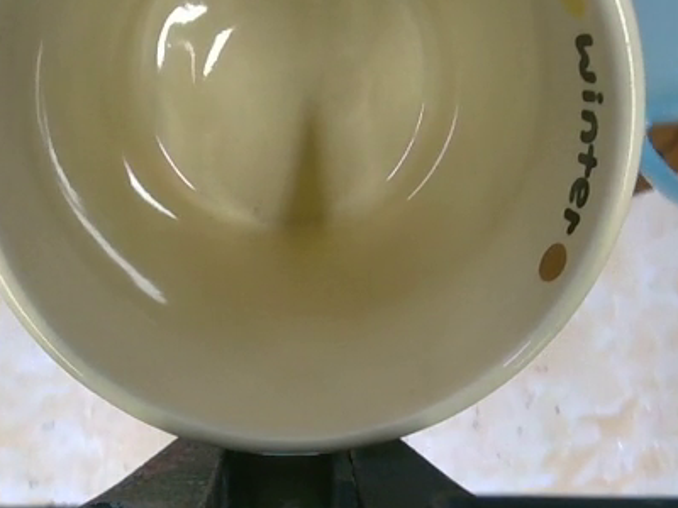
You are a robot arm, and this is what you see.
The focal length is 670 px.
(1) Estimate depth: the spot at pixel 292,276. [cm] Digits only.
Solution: 12.5
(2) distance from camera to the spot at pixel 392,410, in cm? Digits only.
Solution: 9.6
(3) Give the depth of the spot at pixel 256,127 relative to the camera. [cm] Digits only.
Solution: 13.2
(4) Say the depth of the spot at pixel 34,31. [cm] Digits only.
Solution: 8.9
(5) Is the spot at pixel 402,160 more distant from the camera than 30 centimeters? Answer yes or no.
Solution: no
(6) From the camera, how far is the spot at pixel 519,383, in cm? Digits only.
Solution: 27.1
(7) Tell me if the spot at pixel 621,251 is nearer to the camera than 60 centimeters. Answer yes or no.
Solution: yes
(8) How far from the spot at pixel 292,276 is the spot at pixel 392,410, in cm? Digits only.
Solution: 3.9
